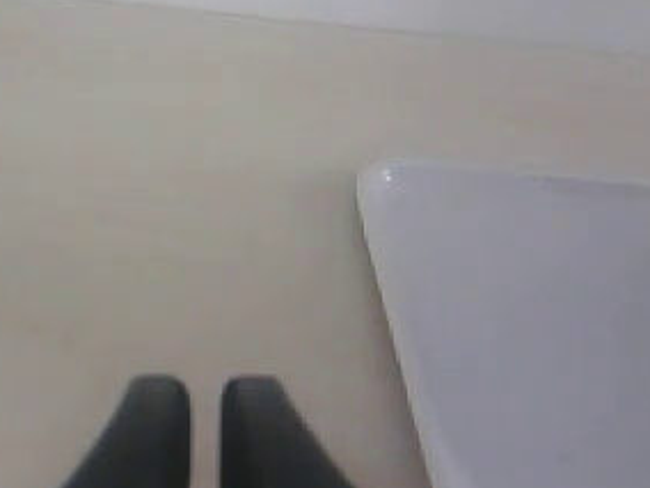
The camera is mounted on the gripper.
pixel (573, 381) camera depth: 43.0 centimetres
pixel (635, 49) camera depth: 69.3 centimetres
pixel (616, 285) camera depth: 48.9 centimetres
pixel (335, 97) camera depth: 58.7 centimetres
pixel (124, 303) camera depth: 41.4 centimetres
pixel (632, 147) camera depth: 59.7 centimetres
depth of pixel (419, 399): 40.4 centimetres
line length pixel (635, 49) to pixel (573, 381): 32.5 centimetres
